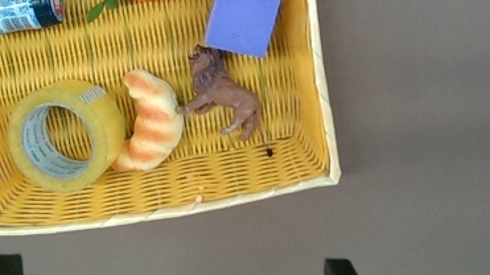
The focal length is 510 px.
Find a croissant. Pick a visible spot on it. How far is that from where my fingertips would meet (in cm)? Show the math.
Where the fingertips would meet: pixel (178, 270), depth ≈ 16.4 cm
Croissant: pixel (152, 119), depth ≈ 53.9 cm
Forward = object depth − fingertip depth = 53.9 − 16.4 = 37.5 cm
Right of the fingertips ≈ -5.2 cm
Down from the fingertips ≈ -2.2 cm
Straight-line distance = √(forward² + right² + down²) = √(37.5² + (-5.2)² + (-2.2)²) = 37.9 cm
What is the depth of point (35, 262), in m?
0.617
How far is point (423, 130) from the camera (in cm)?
56.8
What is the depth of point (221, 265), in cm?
61.1
